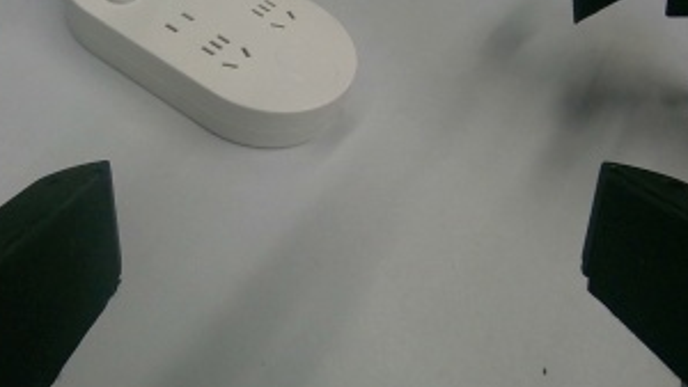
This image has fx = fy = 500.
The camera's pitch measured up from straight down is 36°.
